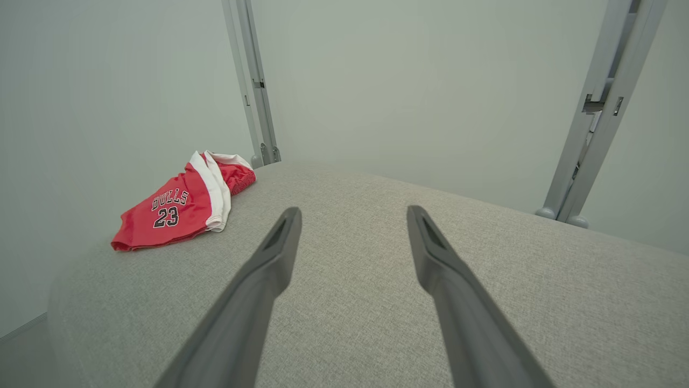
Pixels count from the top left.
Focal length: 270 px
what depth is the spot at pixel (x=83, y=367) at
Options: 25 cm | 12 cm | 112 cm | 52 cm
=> 25 cm
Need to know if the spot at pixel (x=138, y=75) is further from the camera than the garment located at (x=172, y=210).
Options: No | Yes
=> Yes
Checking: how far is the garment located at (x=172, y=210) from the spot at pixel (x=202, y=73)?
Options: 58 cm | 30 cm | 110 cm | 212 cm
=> 58 cm
